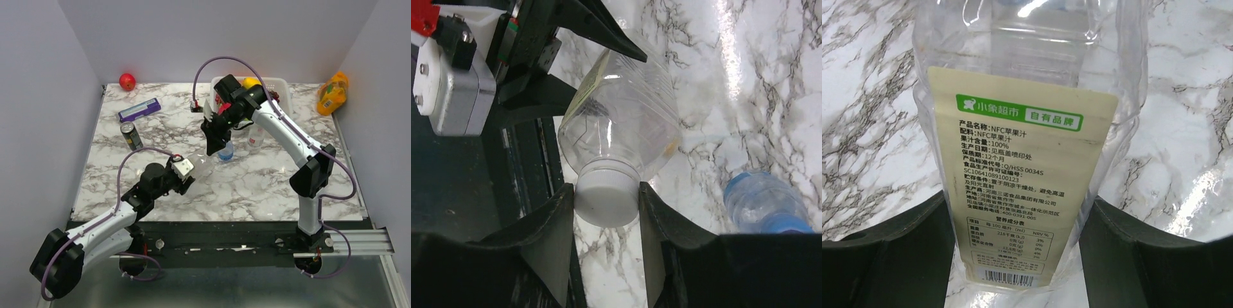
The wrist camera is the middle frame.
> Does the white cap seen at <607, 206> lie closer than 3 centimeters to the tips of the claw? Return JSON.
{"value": true}
